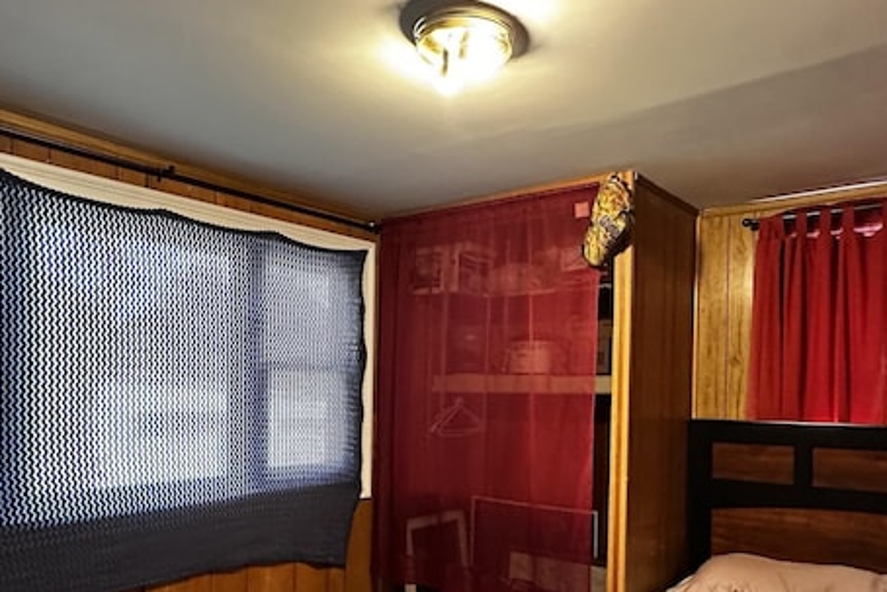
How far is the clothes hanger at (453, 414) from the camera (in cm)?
319.9
